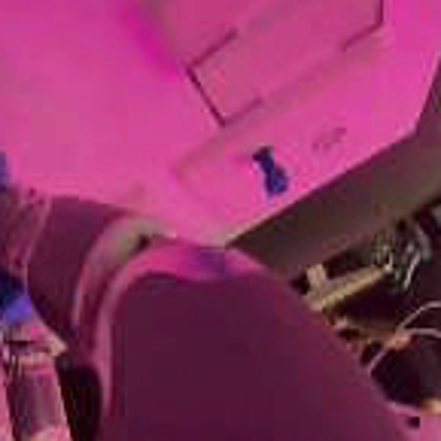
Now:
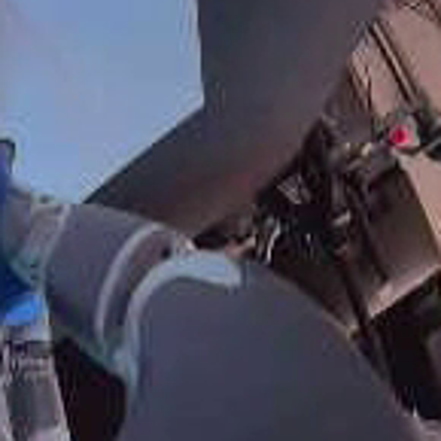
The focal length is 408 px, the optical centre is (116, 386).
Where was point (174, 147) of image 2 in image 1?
[386, 158]
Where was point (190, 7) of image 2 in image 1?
[429, 77]
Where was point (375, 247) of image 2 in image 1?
out of view
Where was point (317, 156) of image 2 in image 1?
out of view
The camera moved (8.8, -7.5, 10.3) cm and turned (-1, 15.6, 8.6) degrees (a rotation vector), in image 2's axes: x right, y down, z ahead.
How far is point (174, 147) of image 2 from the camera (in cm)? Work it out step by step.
Same point in image 1: (386, 158)
Lens distortion: too large to triangulate
Estimated depth ≈ 23.9 cm
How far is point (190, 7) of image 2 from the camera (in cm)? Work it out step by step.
Same point in image 1: (429, 77)
Lens distortion: too large to triangulate
Estimated depth ≈ 11.9 cm
